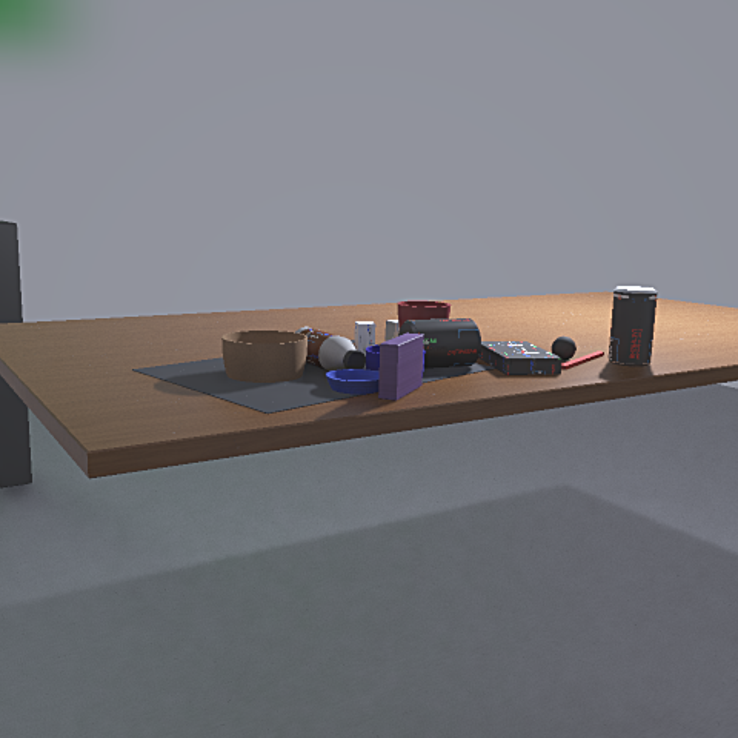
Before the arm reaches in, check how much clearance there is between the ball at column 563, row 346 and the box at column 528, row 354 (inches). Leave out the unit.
1.2
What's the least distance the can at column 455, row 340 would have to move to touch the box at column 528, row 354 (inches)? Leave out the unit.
1.1
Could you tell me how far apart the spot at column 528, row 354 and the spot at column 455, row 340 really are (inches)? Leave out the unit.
4.7
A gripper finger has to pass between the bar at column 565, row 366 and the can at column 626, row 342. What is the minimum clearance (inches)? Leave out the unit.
0.9
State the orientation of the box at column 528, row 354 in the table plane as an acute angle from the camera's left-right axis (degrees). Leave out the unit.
80
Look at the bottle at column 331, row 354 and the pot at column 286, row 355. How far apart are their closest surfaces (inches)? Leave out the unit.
0.6
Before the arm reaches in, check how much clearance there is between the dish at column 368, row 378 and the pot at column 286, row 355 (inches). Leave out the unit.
2.1
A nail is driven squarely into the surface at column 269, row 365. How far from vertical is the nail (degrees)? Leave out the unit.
83
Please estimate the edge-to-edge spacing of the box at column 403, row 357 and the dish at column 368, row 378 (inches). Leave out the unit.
0.3
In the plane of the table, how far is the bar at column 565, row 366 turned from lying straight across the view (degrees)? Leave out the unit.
54
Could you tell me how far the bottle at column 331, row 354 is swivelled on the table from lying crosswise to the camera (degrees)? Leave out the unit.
58
